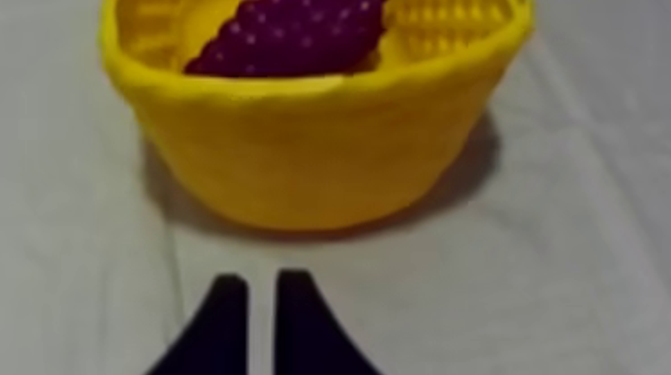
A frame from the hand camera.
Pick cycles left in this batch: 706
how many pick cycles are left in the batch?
706 pick cycles
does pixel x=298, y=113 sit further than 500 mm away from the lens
no
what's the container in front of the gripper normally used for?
It's a basket, normally used for holding or carrying small items such as fruit.
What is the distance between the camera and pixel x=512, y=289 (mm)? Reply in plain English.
Roughly 313 mm.
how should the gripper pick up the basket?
Grip it by the rim and lift slowly, keeping it level so nothing tips out.
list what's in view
A yellow basket with a bumpy purple object in it, a pale cloth-like surface, and two dark gripper fingers.
